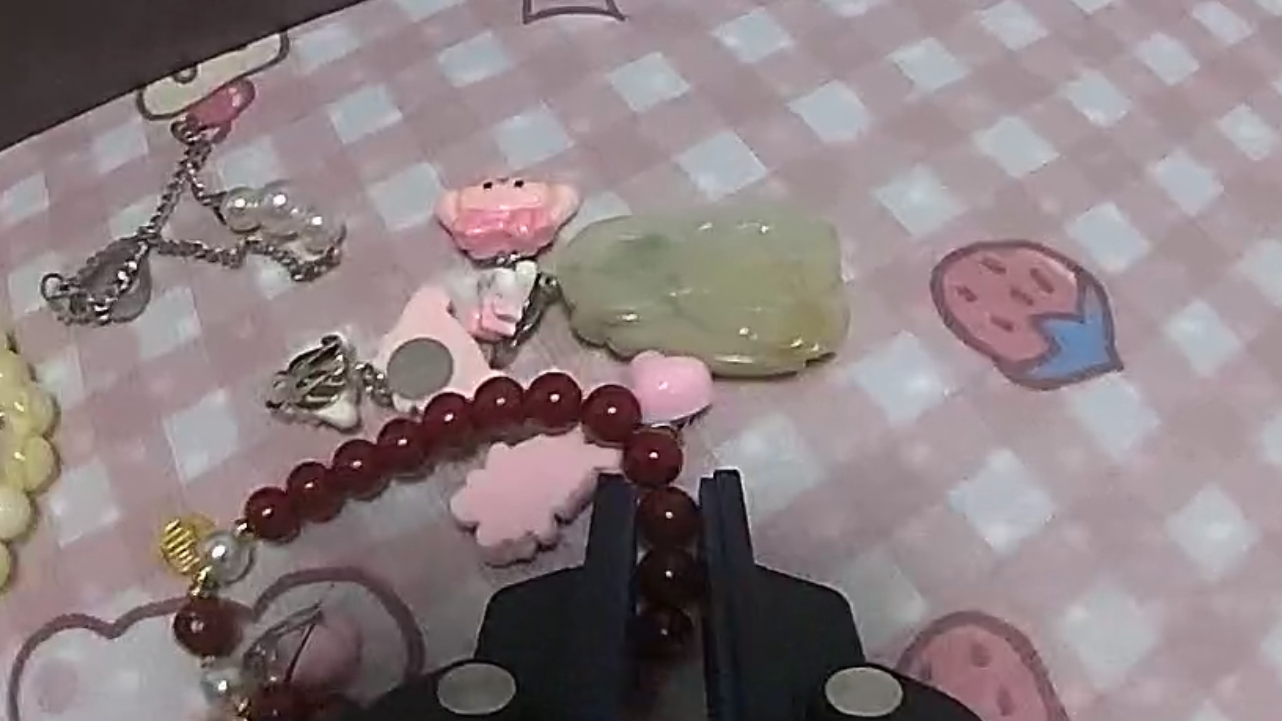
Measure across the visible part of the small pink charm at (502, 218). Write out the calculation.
Actual size ≈ 2.2 cm
Opposite edges: (444, 227), (576, 208)
Size in pixels = √((576 - 444)² + (227 - 208)²) = 133 px
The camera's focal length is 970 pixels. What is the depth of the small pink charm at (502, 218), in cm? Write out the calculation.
Depth = focal length × actual size / size in pixels = 970 × 2.2 / 133 = 16.0 cm
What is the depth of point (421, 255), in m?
0.157
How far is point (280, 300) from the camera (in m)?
0.152
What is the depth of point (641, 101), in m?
0.176
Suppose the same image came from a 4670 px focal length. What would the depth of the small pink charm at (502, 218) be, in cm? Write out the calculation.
Depth = focal length × actual size / size in pixels = 4670 × 2.2 / 133 = 77.2 cm
